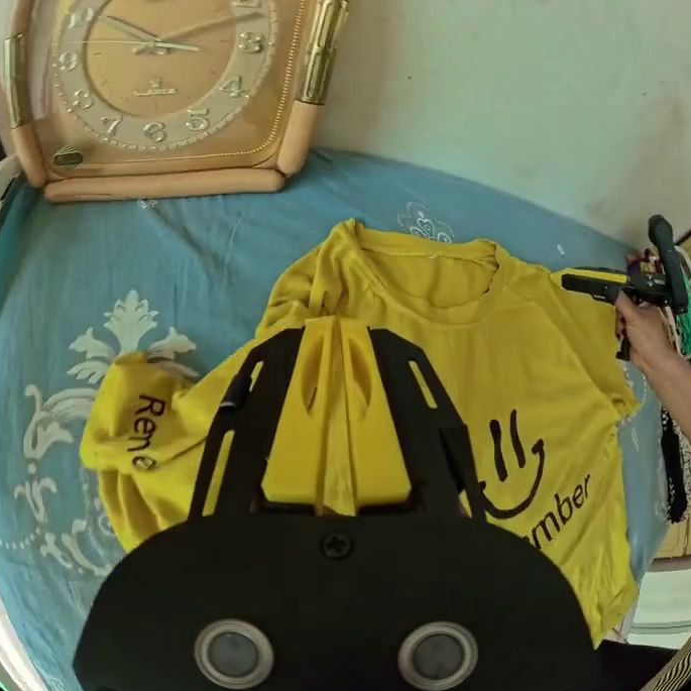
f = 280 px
Farther one, the surface at 572,258 or the surface at 364,302?

the surface at 572,258

Compute the depth difference, the surface at 395,194 minus the surface at 113,145.

7.4in

Please identify which of the surface at 459,211 and the surface at 298,319 is nearest the camera.

the surface at 298,319

Please give distance of the surface at 459,211 from the surface at 572,258.

14.8in

What depth does the camera see the surface at 113,434 at?

7.1in

Distance of the surface at 113,145 relative to the surface at 298,319?

14.2in

